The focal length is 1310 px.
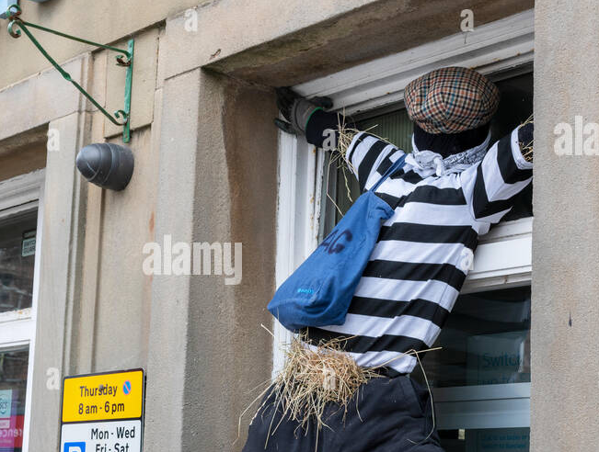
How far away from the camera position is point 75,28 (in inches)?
182

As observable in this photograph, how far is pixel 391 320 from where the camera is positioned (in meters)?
3.45

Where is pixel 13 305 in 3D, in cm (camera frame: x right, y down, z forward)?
(-116, 32, 523)

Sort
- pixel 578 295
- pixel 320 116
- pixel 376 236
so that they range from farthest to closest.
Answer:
1. pixel 320 116
2. pixel 376 236
3. pixel 578 295

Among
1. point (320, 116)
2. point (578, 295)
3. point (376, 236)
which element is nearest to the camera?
point (578, 295)

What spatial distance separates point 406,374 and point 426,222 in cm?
40

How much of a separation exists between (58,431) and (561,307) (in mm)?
2004

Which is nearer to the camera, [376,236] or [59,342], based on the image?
[376,236]

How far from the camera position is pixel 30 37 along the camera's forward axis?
403 centimetres

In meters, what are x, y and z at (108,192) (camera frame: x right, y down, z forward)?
(-0.65, -0.11, 4.39)

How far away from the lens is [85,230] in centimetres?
443

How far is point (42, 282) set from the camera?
452 cm

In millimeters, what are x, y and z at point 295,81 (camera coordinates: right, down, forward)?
(-13, -455, 4164)

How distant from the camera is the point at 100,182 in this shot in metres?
4.27

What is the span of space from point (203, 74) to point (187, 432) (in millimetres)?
1111

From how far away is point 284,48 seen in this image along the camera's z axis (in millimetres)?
3908

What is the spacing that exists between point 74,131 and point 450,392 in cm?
162

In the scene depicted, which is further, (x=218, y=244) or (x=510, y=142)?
(x=218, y=244)

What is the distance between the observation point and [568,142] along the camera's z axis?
3.00 meters

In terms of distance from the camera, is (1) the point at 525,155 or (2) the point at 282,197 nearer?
(1) the point at 525,155

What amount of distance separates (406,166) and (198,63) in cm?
81

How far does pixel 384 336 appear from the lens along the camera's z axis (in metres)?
3.46

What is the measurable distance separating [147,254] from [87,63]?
784 millimetres
